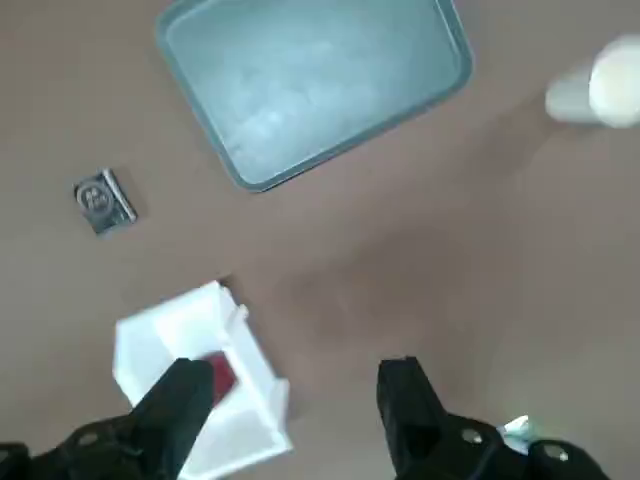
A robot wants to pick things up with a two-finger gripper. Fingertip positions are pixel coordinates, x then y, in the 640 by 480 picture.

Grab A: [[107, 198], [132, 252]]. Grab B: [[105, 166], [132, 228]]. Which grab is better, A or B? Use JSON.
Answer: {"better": "B", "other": "finger_hits_object"}

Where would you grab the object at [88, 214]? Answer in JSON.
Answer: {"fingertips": [[82, 218], [135, 192]]}

